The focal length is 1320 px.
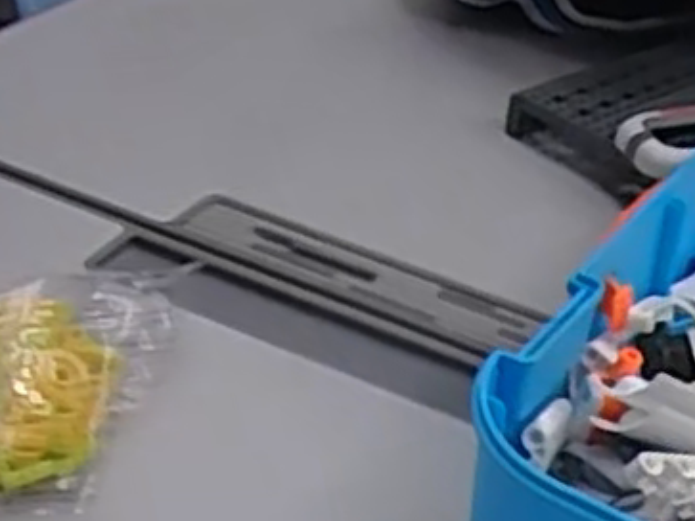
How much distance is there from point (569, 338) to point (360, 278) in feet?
0.57

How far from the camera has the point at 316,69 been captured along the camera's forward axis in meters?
0.90

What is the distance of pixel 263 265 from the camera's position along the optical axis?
26.10 inches

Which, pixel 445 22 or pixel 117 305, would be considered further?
pixel 445 22

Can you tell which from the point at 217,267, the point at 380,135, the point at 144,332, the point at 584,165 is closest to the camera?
the point at 144,332

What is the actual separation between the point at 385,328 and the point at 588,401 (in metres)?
0.14

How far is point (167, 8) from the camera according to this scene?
0.92 m

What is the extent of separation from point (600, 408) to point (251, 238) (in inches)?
9.27

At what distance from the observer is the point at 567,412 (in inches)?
20.68

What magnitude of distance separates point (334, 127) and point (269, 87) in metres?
0.06

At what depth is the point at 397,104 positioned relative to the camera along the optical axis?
858mm

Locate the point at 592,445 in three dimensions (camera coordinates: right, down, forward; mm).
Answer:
(96, 72, 507)

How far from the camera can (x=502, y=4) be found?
2.951 feet

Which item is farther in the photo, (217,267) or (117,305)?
(217,267)

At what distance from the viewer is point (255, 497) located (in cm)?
54.0

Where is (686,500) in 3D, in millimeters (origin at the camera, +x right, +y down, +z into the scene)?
(114, 81, 433)

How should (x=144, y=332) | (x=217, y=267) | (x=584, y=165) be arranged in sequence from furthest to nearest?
1. (x=584, y=165)
2. (x=217, y=267)
3. (x=144, y=332)

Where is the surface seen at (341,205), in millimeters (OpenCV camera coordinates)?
(-3, -35, 865)

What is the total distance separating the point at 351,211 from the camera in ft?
2.81

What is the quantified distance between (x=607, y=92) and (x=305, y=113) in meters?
0.21

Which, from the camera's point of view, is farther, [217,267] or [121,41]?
[121,41]

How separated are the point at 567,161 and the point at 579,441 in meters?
0.30

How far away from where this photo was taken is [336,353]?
620 millimetres
